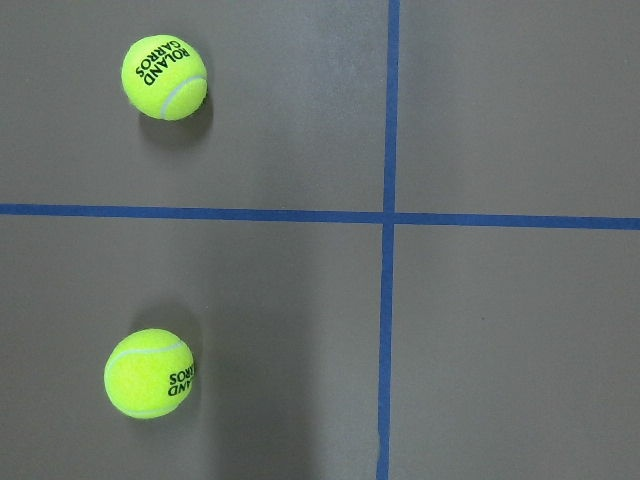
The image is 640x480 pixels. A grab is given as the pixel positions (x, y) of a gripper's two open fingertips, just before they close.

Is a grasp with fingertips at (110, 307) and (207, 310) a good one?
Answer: No

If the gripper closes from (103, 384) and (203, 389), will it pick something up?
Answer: Yes

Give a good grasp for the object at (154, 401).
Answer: [[132, 320], [176, 422]]

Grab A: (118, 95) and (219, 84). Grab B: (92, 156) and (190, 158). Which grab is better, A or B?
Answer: A

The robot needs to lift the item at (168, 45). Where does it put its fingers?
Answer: [[129, 117], [207, 46]]

